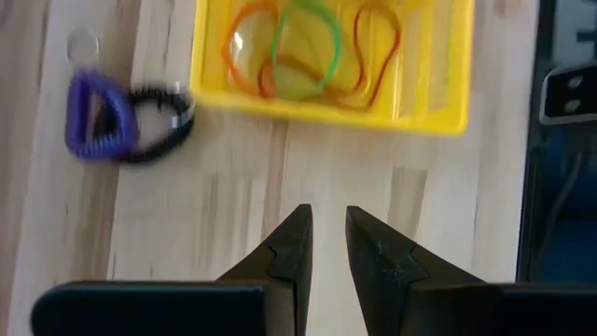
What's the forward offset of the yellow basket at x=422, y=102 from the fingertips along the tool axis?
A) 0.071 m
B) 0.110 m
B)
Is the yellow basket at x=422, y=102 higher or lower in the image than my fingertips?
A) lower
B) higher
B)
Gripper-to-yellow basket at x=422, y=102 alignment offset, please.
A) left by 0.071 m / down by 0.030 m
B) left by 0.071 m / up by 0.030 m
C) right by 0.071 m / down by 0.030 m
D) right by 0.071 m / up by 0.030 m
D)
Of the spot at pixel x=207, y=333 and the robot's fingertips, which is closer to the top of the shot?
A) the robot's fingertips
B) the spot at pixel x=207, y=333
A)
